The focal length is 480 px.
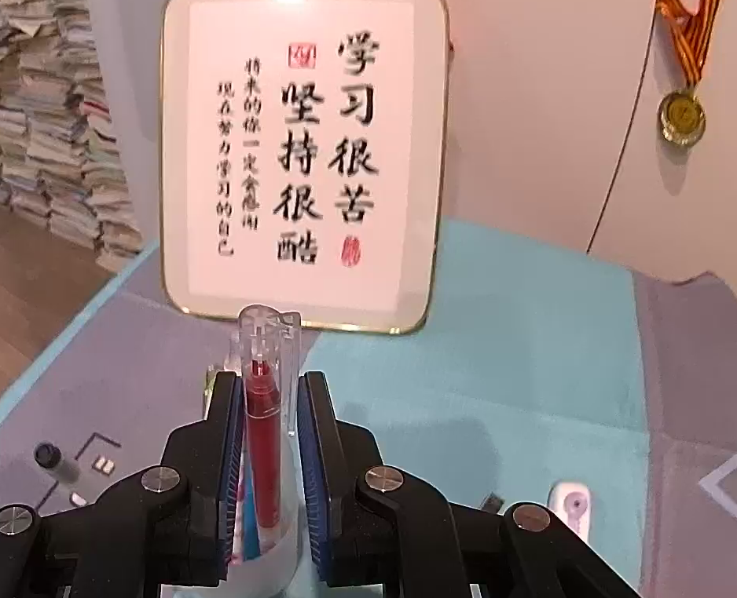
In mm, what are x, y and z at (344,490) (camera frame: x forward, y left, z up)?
(81, 3, -34)

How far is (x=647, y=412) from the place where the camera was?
1.006 ft

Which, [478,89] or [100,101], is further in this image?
[100,101]

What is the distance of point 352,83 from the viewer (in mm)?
284

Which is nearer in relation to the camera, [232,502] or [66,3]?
[232,502]

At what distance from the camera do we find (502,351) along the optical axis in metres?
0.34

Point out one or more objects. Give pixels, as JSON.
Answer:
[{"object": "red pen", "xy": [265, 432]}]

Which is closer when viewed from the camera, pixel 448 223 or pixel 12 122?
pixel 448 223

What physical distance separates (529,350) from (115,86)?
2.293 feet

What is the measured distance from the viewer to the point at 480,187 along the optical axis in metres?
0.62

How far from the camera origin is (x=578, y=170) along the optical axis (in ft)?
1.81

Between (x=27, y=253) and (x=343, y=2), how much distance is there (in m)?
1.26

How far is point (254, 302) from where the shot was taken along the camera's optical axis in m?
0.33

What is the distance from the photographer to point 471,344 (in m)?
0.34

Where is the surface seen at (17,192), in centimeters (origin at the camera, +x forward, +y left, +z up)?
(114.4, 103.5, 31.0)

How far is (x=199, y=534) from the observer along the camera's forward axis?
0.224 ft

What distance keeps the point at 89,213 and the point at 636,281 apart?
3.793 feet

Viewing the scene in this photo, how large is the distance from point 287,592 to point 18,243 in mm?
1365
